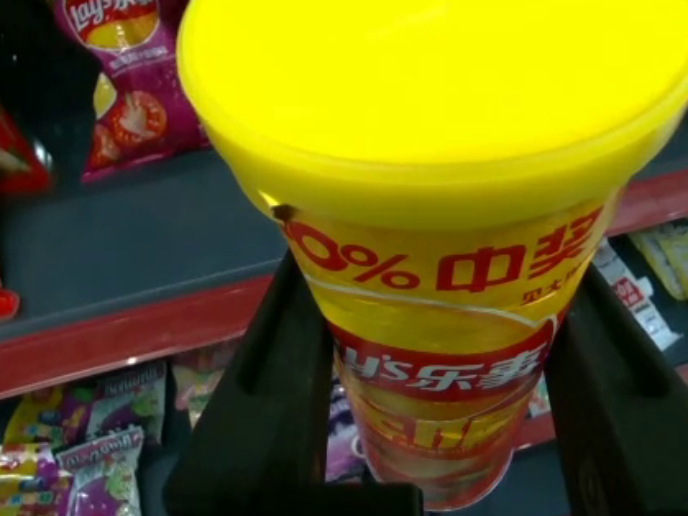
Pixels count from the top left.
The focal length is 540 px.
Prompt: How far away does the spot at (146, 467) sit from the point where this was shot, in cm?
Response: 73.6cm

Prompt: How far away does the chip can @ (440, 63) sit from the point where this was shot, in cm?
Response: 5.6cm

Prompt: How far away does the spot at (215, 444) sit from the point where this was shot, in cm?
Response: 7.2cm

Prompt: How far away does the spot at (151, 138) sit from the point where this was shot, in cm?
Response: 47.2cm

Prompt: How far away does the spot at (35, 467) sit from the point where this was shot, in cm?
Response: 74.0cm

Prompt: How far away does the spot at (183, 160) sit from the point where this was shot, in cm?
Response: 49.2cm

